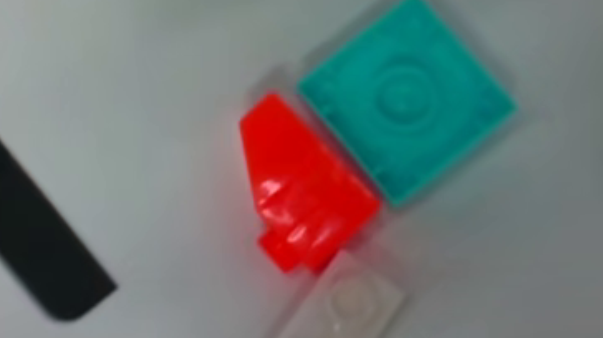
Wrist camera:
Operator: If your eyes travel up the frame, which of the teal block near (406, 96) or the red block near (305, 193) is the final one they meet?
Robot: the teal block
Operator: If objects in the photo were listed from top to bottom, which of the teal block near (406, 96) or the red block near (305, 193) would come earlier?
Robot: the teal block
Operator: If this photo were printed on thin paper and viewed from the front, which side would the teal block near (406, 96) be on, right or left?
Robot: right
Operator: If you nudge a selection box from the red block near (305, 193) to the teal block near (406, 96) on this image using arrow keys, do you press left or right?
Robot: right
